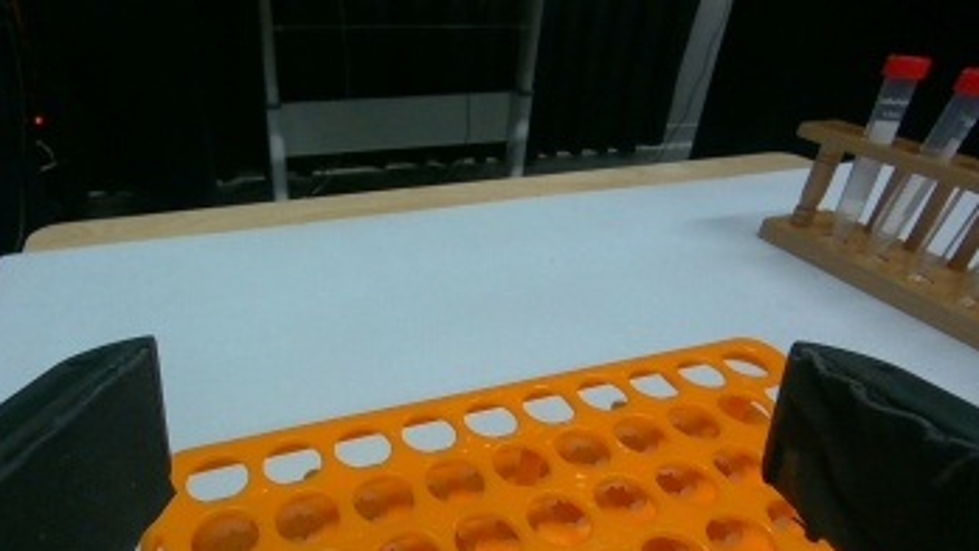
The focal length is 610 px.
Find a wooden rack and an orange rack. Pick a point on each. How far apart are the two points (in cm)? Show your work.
Wooden rack: at (926, 296), depth ≈ 36.4 cm
Orange rack: at (533, 527), depth ≈ 17.8 cm
Difference in the image plane ≈ 28.6 cm
Depth difference = 36.4 - 17.8 = 18.6 cm
Straight-line distance = sqrt(difference in the image plane^2 + depth difference^2) = sqrt(28.6^2 + 18.6^2) = 34.1 cm
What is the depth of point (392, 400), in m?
0.294
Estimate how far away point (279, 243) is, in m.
0.430
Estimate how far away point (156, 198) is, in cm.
181.6
